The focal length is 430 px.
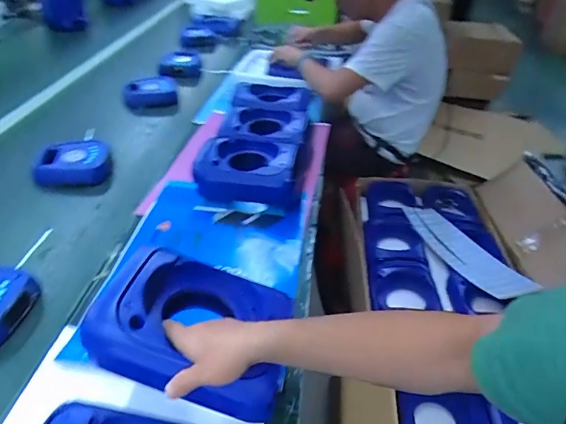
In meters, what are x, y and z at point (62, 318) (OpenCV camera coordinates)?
(-0.377, 0.182, 0.730)

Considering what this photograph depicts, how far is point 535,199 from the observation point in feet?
4.029

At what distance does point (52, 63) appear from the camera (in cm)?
181.4

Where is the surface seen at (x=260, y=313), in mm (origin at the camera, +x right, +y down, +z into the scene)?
(-30, 132, 558)

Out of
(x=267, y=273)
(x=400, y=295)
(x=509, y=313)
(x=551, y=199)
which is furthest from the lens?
(x=551, y=199)

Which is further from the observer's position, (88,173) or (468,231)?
(468,231)

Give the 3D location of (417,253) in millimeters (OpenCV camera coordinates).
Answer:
(353, 108, 1123)

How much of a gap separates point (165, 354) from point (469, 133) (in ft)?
7.434

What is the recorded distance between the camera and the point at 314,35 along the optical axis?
1.363 metres

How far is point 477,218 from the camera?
1253 mm

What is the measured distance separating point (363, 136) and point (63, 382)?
1.091 metres

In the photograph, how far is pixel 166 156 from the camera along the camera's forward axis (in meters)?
1.139

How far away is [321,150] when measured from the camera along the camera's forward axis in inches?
41.68

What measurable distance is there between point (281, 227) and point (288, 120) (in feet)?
0.976

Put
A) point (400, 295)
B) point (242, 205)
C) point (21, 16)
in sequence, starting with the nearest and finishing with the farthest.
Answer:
point (242, 205)
point (400, 295)
point (21, 16)

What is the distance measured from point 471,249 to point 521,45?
4.753 ft

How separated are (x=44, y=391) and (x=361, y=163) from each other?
1.101m

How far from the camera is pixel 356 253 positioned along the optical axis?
126.2 cm

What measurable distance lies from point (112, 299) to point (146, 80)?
973 mm

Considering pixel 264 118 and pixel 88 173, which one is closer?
pixel 88 173

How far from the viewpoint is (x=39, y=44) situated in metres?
1.747

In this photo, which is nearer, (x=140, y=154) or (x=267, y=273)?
(x=267, y=273)

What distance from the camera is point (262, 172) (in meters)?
0.878
